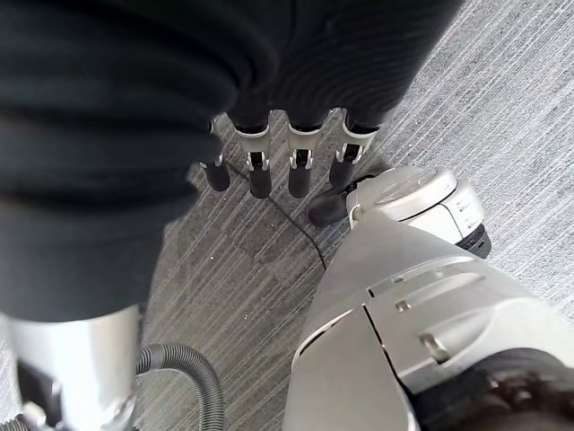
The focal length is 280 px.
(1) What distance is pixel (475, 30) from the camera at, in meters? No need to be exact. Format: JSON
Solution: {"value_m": 0.45}
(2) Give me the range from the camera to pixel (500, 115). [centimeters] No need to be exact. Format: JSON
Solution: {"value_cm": 48}
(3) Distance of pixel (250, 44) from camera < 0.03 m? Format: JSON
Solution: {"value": false}
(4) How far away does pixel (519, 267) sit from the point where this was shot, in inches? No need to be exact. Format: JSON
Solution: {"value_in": 21}
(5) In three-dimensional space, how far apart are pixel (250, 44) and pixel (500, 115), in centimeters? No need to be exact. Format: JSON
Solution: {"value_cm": 59}
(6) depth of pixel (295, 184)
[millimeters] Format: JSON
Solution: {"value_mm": 220}
